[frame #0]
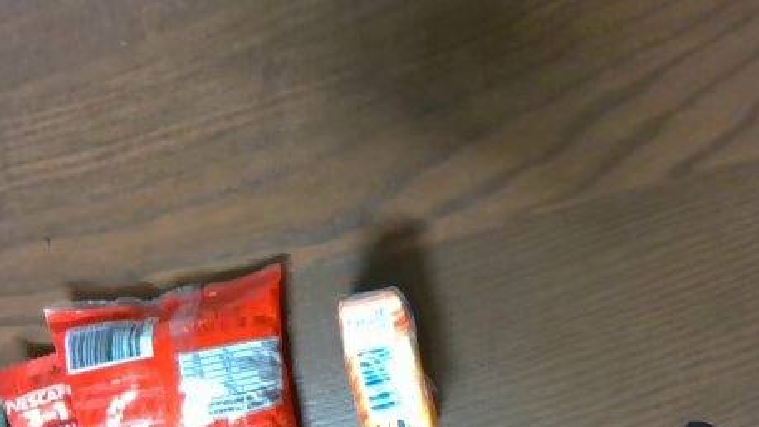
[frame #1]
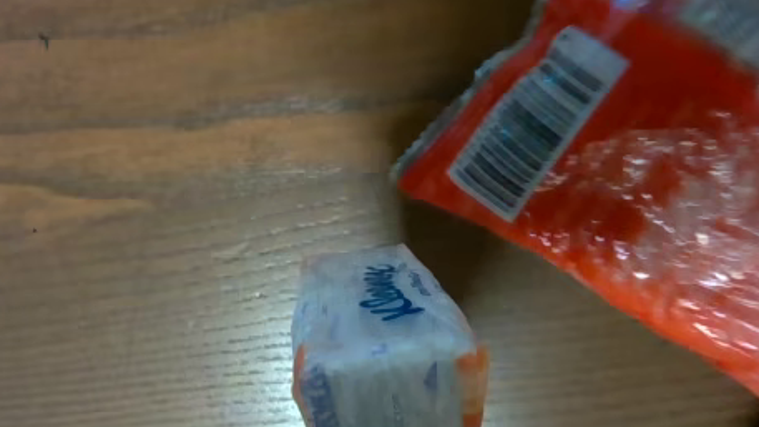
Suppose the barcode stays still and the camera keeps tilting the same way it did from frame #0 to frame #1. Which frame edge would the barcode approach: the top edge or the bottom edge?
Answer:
the top edge
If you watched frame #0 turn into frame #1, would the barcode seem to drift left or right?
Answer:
right
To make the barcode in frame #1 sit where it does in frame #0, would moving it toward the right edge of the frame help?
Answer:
no
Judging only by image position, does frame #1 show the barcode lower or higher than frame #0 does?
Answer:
higher
